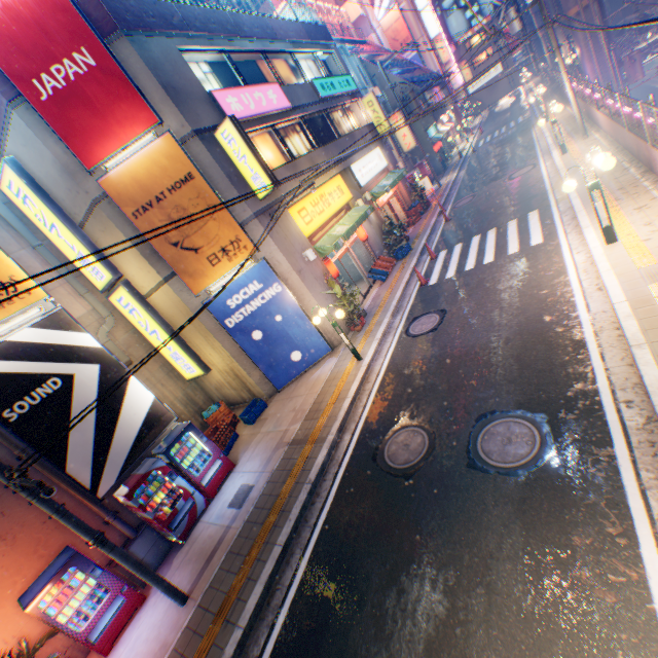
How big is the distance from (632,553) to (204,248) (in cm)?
1182

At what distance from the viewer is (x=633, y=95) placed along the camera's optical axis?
4094 centimetres

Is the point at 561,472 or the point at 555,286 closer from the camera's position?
the point at 561,472

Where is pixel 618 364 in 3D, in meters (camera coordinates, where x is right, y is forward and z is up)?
(5.10, 5.80, -0.62)

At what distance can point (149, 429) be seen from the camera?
30.9 feet

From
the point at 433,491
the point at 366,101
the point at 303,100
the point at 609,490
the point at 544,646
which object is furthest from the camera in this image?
the point at 366,101

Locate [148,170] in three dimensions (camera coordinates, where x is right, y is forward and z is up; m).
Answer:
(-5.57, 10.15, 4.90)

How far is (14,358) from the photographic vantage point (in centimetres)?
774

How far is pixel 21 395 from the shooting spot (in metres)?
7.65

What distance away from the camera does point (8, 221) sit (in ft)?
37.0

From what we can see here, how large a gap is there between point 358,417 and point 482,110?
76.7 m

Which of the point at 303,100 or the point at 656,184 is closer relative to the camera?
the point at 656,184

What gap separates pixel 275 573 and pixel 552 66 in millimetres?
71536

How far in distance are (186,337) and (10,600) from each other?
26.3 ft

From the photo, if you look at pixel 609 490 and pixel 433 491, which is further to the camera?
pixel 433 491

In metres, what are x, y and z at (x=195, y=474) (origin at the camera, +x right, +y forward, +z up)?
(-3.85, 9.52, -4.21)

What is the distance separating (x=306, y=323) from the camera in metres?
12.5

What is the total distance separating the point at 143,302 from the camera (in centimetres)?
1212

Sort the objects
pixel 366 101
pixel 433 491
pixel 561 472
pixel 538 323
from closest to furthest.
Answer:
1. pixel 561 472
2. pixel 433 491
3. pixel 538 323
4. pixel 366 101

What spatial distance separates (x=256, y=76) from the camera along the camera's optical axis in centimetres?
1481

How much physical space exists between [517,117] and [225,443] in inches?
1619

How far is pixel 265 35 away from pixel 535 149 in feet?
54.4

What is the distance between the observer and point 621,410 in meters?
5.16
